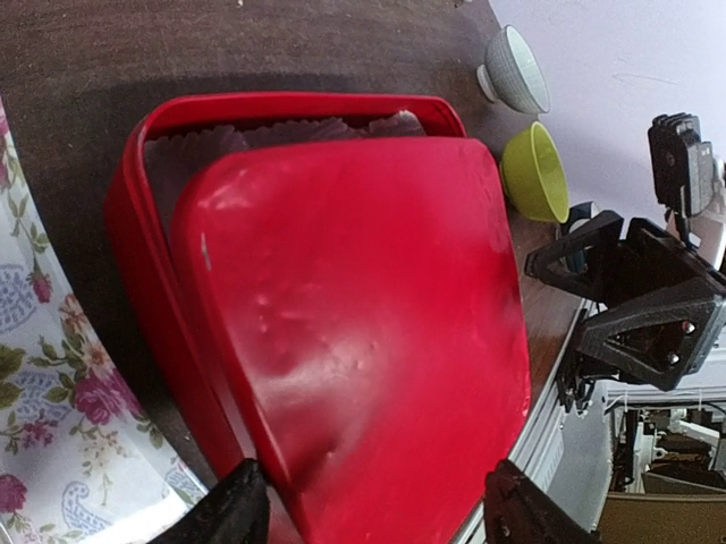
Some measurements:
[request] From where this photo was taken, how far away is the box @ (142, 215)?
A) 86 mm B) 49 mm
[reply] A
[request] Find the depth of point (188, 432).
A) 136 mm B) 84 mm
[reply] A
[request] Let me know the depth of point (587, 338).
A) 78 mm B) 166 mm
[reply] B
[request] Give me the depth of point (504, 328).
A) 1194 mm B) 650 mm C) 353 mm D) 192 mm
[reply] D
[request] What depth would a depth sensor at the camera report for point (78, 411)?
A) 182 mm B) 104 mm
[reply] B
